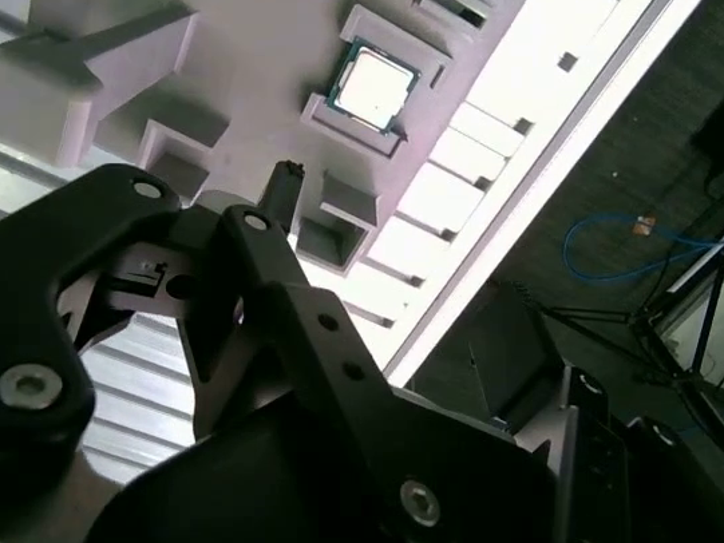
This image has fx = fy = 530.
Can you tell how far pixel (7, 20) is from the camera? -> Approx. 27.4 centimeters.
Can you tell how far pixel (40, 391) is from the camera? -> Approx. 6.0 centimeters.
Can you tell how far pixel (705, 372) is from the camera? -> Approx. 135.6 centimeters.
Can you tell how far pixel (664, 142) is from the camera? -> Approx. 118.1 centimeters.
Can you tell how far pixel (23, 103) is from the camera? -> Approx. 15.2 centimeters.
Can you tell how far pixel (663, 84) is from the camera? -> Approx. 111.3 centimeters.
